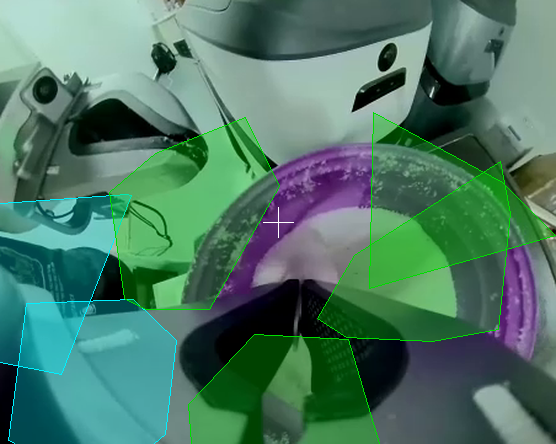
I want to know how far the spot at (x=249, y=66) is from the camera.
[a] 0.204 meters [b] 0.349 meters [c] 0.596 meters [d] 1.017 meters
a
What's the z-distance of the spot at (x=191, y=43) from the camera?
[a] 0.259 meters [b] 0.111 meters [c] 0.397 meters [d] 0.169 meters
a
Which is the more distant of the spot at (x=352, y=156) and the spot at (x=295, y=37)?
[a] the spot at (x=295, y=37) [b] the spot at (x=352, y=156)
a
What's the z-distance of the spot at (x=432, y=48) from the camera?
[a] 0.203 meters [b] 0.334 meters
b
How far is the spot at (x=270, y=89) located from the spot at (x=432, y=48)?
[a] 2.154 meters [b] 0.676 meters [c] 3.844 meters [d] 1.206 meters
b
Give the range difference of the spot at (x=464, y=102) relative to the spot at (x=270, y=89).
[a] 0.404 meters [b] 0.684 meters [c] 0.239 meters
c
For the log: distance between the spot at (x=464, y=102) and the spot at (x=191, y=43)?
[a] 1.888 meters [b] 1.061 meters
b
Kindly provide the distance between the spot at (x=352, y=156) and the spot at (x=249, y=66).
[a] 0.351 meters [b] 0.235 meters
b
